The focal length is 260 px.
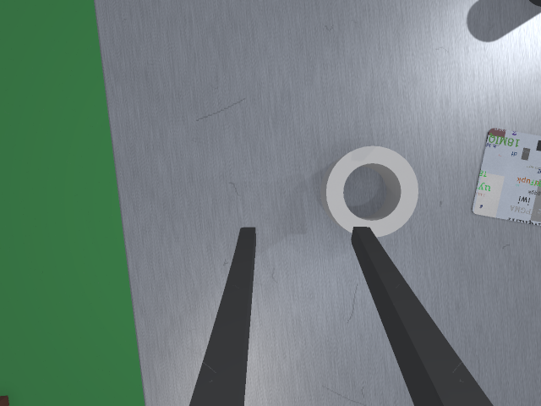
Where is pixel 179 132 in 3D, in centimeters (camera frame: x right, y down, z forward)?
(-5.8, -4.5, 16.6)

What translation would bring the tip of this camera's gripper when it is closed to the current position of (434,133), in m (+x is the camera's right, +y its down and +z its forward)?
(0.088, -0.056, 0.056)

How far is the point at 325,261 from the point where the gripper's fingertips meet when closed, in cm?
6.9

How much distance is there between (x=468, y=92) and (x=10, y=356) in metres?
1.722

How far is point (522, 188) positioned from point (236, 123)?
18.2 cm

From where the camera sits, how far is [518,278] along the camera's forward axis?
0.165 meters

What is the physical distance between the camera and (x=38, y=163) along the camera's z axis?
1079 millimetres

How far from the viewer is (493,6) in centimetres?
15.8

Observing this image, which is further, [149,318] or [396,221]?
[149,318]

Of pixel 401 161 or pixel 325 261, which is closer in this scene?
pixel 401 161

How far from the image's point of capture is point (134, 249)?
0.170 metres

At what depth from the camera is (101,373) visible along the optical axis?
3.651 ft

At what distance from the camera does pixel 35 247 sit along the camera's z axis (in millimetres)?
1095

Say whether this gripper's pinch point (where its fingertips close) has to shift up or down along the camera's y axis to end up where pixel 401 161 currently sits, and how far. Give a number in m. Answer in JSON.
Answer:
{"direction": "up", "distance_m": 0.035}

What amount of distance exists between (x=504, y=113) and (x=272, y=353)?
210 mm

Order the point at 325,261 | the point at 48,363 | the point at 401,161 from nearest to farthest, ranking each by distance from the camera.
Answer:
the point at 401,161, the point at 325,261, the point at 48,363

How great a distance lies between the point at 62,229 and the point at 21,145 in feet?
1.259

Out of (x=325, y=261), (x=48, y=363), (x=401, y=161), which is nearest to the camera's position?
(x=401, y=161)

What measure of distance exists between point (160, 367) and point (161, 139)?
0.150m

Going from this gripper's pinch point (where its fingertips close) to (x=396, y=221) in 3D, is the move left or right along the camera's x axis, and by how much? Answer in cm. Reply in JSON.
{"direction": "right", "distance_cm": 5.7}

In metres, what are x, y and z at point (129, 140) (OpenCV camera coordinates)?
(-0.090, -0.040, 0.167)

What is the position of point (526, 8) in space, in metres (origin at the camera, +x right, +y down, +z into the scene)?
(0.155, -0.117, 0.158)

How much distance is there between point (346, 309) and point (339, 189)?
80 mm

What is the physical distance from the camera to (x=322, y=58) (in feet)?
0.531

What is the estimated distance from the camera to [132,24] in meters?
0.164

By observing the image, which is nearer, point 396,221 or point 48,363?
point 396,221

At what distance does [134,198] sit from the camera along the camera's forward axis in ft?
0.553
